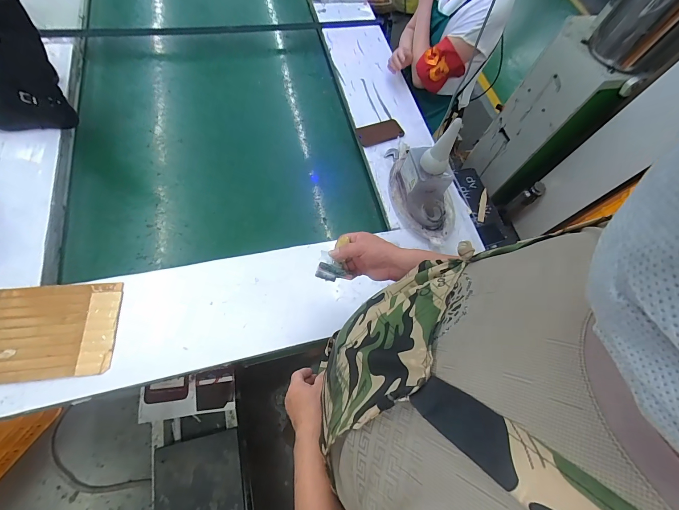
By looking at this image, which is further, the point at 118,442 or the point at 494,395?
the point at 118,442

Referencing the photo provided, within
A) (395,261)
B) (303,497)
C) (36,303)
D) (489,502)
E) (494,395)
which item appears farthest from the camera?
(36,303)

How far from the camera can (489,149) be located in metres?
1.704

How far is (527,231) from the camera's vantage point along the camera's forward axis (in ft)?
5.496

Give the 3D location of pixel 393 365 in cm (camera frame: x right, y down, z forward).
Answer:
(4.6, 9.6, 25.7)

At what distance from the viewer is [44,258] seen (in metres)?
0.708

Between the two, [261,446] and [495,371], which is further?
[261,446]

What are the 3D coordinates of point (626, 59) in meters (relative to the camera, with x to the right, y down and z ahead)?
(1.093, -0.745, 1.134)

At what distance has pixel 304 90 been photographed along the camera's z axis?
3.578 ft

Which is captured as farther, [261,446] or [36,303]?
[261,446]

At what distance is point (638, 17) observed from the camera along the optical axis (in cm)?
106.4

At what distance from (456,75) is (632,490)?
1197 mm

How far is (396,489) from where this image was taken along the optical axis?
0.631 ft

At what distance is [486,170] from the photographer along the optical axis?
1747 millimetres

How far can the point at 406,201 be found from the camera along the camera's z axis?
2.847ft

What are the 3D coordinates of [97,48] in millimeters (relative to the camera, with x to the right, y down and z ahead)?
(-881, -752, 1085)

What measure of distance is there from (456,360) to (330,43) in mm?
1335

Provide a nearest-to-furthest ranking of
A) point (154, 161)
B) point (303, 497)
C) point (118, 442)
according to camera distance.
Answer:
point (303, 497)
point (154, 161)
point (118, 442)

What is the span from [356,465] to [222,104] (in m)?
1.126

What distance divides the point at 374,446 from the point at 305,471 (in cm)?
25.5

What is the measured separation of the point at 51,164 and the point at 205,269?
1.766ft

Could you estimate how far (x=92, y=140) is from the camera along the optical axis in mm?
910

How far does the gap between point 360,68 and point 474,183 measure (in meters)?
0.605
